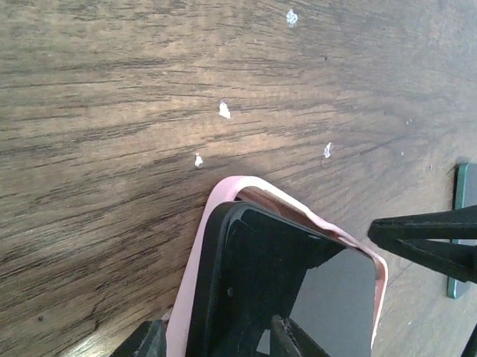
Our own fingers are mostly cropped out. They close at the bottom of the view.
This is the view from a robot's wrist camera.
Move the jaws to point at the pink phone case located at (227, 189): how far each way, in centimeters? -> 0 centimetres right, 3 centimetres up
